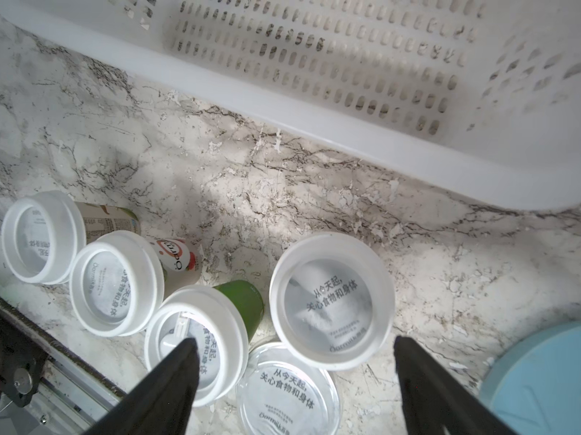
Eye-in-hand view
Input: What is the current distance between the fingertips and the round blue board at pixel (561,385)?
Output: About 20.4 cm
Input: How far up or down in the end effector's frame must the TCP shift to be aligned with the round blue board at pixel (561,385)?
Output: Down 8.3 cm
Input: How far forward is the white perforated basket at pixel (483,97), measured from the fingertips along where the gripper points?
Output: About 12.2 cm
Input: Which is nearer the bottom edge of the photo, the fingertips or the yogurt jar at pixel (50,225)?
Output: The fingertips
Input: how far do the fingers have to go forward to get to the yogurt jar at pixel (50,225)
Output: About 9.5 cm
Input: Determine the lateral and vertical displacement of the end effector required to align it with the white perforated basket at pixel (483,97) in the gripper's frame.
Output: Right 13.1 cm, up 8.1 cm
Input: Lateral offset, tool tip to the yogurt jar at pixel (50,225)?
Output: Left 17.9 cm
